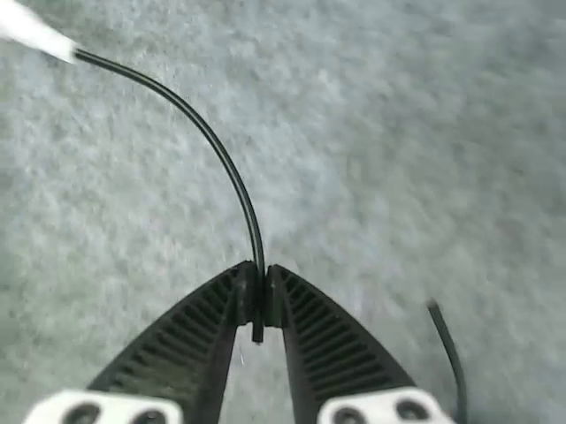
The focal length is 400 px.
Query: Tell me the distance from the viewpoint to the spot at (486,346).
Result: 216 mm
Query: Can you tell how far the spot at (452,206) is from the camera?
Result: 189 mm
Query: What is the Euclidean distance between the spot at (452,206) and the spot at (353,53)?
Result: 84 mm
